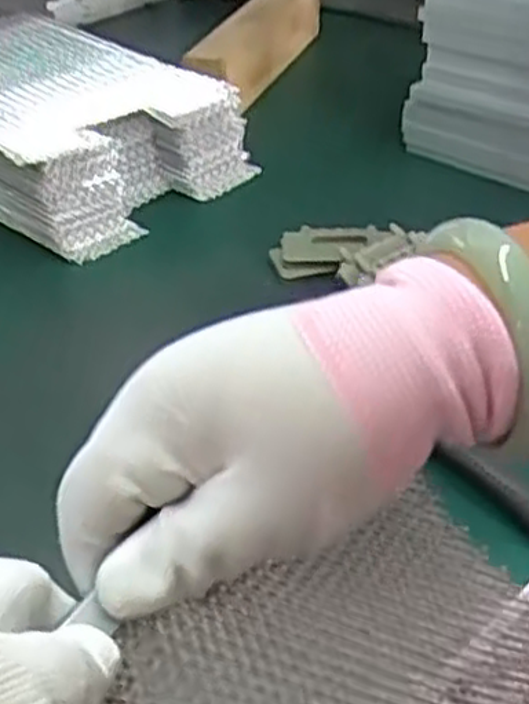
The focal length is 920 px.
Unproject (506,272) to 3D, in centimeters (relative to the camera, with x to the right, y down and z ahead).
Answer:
(6.5, -2.1, 25.4)

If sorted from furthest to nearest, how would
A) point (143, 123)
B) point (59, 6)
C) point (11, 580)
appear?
point (59, 6), point (143, 123), point (11, 580)

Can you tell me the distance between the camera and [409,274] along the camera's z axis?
0.849ft

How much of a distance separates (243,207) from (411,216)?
0.542 feet

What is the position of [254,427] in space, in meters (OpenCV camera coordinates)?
(-0.003, 0.019, 0.234)

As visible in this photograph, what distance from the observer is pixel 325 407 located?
0.23m

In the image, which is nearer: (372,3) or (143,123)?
(143,123)

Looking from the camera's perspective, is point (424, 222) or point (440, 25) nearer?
point (440, 25)

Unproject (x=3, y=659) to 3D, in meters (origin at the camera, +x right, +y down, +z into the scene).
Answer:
(-0.054, 0.064, 0.186)

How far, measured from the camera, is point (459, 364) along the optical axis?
0.786 ft

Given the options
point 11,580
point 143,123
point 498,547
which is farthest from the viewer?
point 143,123

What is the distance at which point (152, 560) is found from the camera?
240mm

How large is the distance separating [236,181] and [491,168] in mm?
220

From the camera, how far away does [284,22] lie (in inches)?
40.39

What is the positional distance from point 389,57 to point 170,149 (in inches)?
16.17

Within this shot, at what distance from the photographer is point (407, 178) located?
86.8cm

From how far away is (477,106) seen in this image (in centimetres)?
78.0

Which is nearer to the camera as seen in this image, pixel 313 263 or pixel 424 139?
pixel 313 263

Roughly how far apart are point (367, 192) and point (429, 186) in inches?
2.34

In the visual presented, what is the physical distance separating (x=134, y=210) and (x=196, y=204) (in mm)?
59

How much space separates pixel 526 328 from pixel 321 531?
7.7 cm

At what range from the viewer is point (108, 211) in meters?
0.73

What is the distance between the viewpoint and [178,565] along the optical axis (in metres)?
0.24
